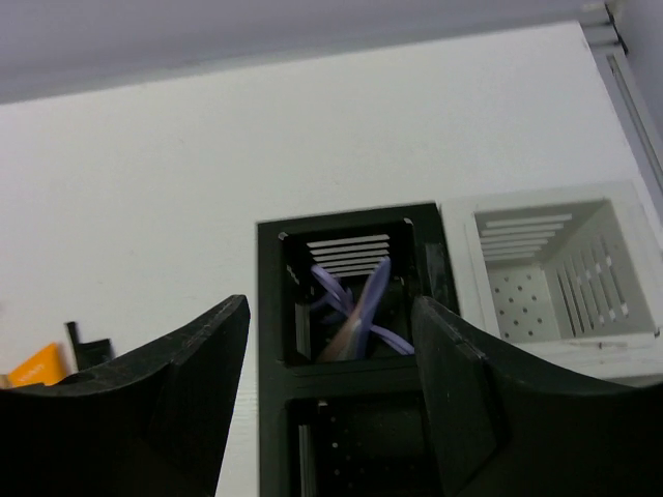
Say which is more distant from the camera: the spot at <86, 374> or the spot at <21, 258>. Reply in plain English.
Answer: The spot at <21, 258> is deeper.
Need the closer of the spot at <660, 215> and the spot at <398, 89> to the camera. Reply in plain English.
Answer: The spot at <660, 215> is closer.
which of the spot at <661, 356> and the spot at <141, 36> does the camera see from farther away
Reply in plain English.
Answer: The farther one is the spot at <141, 36>.
What's the camera depth reading for the spot at <115, 123> (cm)? Reply in plain English.
Answer: 45.8 centimeters or so.
The spot at <86, 374> from the spot at <398, 89>, distance (cm)? Reply in plain English.
Answer: I'd say 41.5 centimeters.
